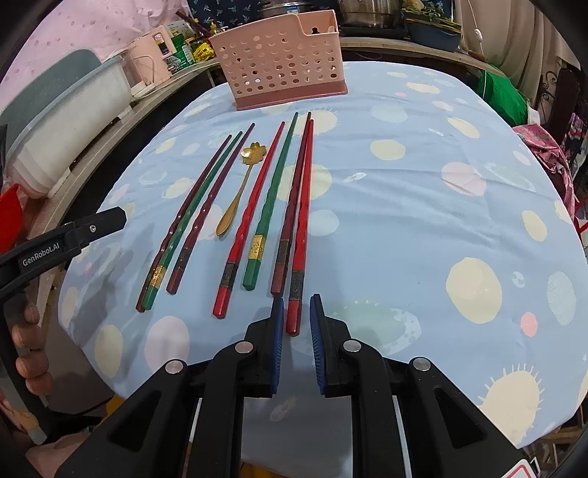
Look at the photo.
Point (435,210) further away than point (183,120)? No.
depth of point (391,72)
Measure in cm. 33.2cm.
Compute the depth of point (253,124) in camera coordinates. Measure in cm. 27.2cm.
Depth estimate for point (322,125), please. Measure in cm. 23.7cm.
